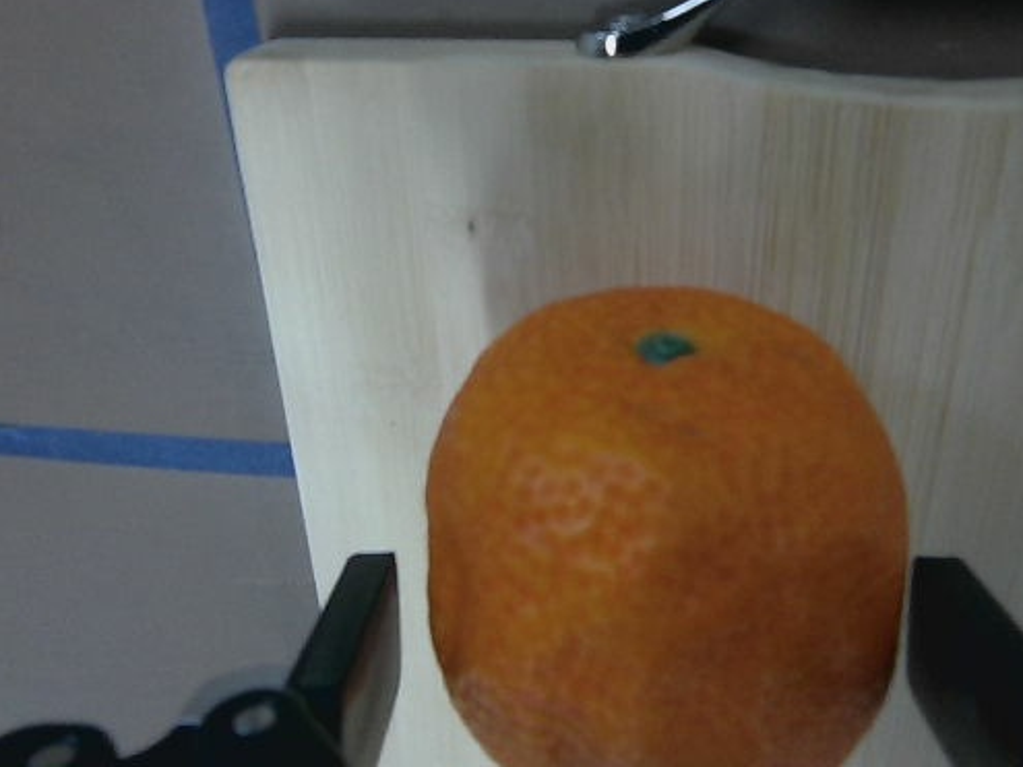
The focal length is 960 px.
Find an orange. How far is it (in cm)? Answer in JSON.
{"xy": [666, 517], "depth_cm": 11.2}
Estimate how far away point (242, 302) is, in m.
0.206
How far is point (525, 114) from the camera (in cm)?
16.2
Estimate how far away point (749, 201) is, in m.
0.161
